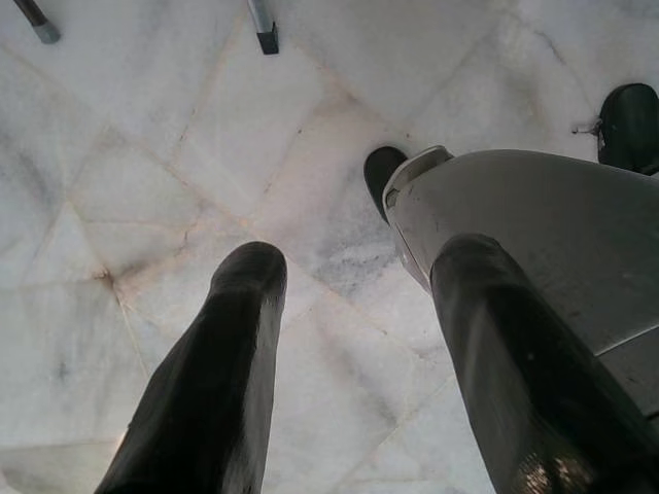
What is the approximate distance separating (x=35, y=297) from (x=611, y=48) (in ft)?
2.933

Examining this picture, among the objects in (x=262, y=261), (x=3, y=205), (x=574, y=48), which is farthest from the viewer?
(x=3, y=205)

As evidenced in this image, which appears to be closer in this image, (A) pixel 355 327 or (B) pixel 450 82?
(B) pixel 450 82

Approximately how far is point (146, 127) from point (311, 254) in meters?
0.292

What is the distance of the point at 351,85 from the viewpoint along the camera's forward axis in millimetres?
543

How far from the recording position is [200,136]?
0.570 m

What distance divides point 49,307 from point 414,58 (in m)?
0.665

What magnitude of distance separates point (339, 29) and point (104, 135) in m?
0.355

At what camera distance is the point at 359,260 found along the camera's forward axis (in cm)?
60.5

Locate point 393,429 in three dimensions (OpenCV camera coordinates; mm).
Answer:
(99, 290, 675)

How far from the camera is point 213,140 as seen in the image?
57.0cm

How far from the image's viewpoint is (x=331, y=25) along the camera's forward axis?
524 mm

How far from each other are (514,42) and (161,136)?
48.3cm

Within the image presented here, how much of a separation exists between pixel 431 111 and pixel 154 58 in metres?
0.376

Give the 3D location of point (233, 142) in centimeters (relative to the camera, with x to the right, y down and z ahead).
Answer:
(-13.8, -15.1, 57.0)

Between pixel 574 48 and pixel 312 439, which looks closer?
pixel 574 48

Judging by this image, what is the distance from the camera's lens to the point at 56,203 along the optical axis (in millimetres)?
609

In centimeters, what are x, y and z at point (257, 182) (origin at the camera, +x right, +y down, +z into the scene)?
(-10.6, -9.7, 58.3)

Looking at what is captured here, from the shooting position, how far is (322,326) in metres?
0.634

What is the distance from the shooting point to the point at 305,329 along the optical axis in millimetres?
638

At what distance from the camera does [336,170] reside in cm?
57.3

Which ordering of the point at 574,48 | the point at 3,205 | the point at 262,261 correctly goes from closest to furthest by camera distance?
the point at 262,261, the point at 574,48, the point at 3,205

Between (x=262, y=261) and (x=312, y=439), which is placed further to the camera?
(x=312, y=439)
